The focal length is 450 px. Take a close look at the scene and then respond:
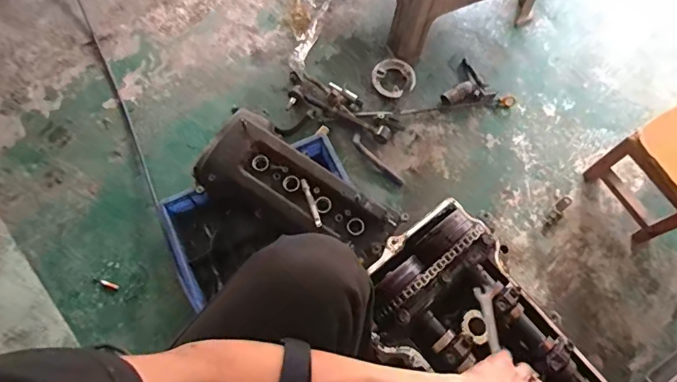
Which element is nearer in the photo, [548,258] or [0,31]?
[548,258]

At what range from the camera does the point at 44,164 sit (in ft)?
3.912

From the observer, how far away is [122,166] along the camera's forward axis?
119.3 centimetres

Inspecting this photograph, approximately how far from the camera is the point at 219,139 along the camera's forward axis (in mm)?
1064

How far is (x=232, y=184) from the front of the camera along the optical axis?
1.074 metres

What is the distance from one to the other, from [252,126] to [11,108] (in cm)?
75.5

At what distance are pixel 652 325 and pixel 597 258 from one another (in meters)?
0.191

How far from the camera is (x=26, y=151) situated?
3.914ft

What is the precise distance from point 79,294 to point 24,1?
0.918m

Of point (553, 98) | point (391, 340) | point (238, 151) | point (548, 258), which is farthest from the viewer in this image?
point (553, 98)

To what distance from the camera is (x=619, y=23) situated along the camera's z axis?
139.9cm

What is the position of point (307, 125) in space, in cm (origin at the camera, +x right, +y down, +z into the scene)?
(-8.5, -17.9, 122.8)

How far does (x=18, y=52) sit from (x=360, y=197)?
1.071 m

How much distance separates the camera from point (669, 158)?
3.260ft

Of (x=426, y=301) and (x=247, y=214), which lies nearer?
(x=426, y=301)

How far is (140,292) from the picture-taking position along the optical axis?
43.42 inches

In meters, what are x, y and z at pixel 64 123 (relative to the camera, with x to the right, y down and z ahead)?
(-0.752, -0.186, 1.232)

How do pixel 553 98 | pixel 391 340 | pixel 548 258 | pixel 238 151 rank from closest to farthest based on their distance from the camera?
1. pixel 391 340
2. pixel 238 151
3. pixel 548 258
4. pixel 553 98

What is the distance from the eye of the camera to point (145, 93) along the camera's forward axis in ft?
4.178

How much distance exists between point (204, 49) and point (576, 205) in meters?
1.139

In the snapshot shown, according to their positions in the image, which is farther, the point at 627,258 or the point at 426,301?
the point at 627,258

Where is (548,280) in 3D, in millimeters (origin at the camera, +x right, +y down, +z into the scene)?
(530, 225, 1131)

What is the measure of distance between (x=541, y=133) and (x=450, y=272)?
0.865 m
